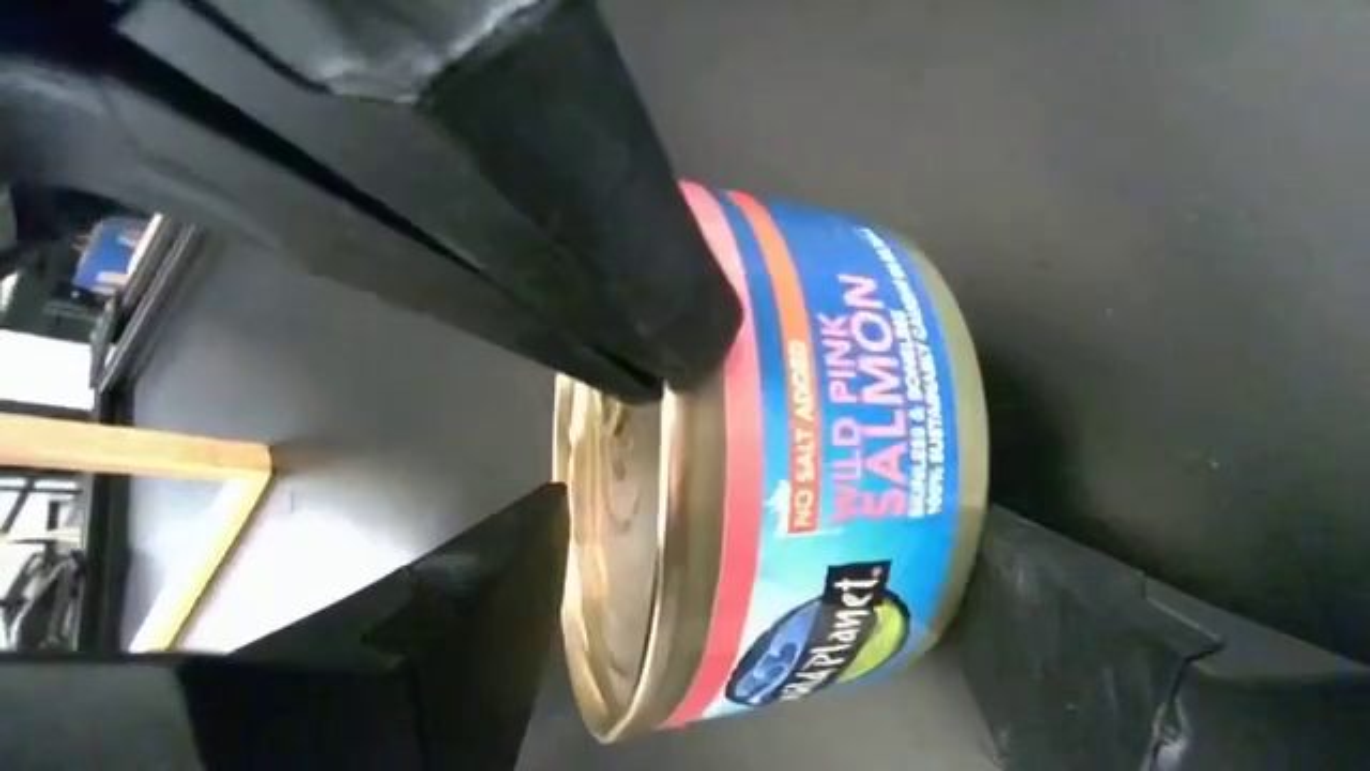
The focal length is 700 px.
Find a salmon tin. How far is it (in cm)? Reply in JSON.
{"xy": [778, 493], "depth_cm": 7.6}
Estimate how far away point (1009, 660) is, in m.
0.083
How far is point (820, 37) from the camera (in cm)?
16.7
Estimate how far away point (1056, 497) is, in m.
0.116
